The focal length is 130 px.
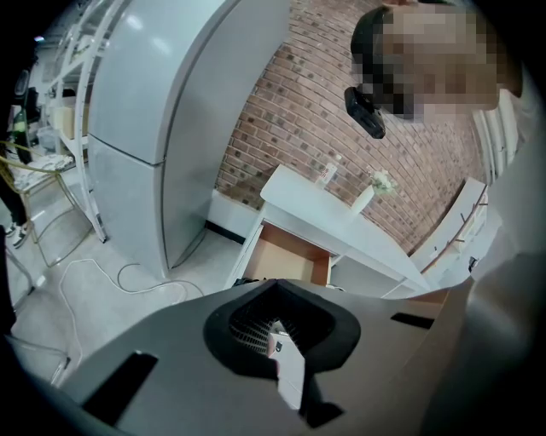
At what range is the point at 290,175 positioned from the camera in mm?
625

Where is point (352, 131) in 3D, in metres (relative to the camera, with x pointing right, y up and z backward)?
(0.485, 0.534, -0.640)

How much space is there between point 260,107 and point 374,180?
80.5 cm

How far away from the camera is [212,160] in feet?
1.995

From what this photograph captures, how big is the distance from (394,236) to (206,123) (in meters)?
1.642

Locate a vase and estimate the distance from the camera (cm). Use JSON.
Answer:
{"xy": [366, 197], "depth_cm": 68.9}

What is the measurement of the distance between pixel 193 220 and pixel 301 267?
684 millimetres

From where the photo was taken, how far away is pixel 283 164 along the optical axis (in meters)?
0.793

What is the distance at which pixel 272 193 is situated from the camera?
307 millimetres

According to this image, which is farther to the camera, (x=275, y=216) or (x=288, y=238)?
(x=288, y=238)

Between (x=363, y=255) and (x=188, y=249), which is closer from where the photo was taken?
(x=363, y=255)

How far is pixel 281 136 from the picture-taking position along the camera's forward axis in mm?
705

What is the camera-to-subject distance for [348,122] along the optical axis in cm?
61.5

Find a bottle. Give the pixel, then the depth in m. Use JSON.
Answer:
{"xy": [328, 169], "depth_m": 0.664}

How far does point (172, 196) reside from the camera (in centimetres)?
41.5

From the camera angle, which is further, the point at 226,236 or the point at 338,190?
the point at 226,236

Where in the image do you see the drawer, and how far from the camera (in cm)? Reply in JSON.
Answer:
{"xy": [286, 261], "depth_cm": 47.7}

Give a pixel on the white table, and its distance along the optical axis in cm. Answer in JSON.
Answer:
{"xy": [341, 226], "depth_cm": 41.0}

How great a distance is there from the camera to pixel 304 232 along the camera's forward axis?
377 mm

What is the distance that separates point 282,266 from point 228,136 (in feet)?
2.360

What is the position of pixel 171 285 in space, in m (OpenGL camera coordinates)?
(-0.605, -0.405, -0.592)
